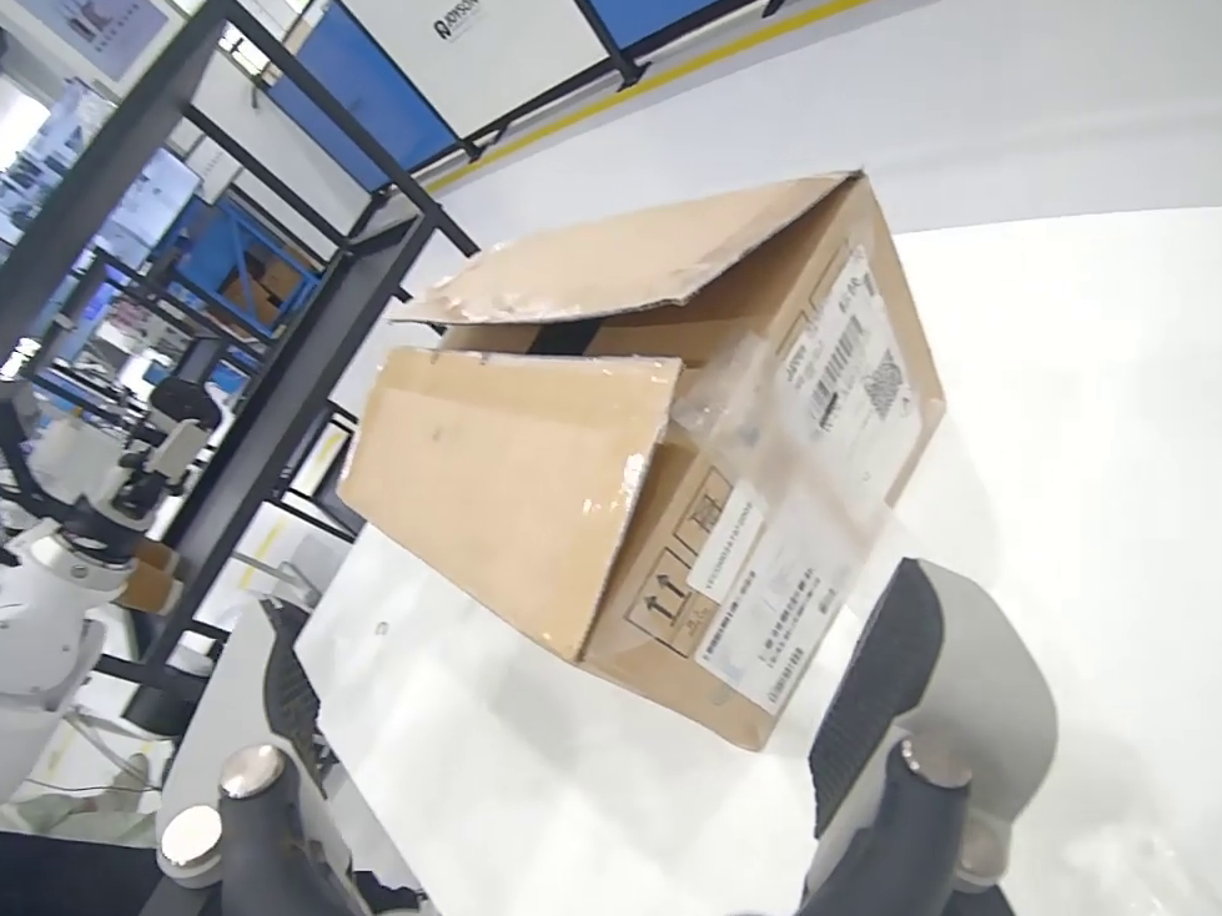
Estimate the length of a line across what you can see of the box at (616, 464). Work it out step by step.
True span ≈ 21.7 cm
Endpoints: (527, 633), (765, 187)
Span in the image = √((765 - 527)² + (633 - 187)²) = 506 px
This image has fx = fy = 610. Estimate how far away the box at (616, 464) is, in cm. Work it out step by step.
Distance from the camera = focal length · true span / span in the image = 610 · 21.7 / 506 = 26.2 cm
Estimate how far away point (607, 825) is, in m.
0.38
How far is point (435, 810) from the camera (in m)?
0.49
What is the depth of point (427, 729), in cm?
53.6
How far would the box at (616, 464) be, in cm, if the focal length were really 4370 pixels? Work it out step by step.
Distance from the camera = focal length · true span / span in the image = 4370 · 21.7 / 506 = 187.4 cm
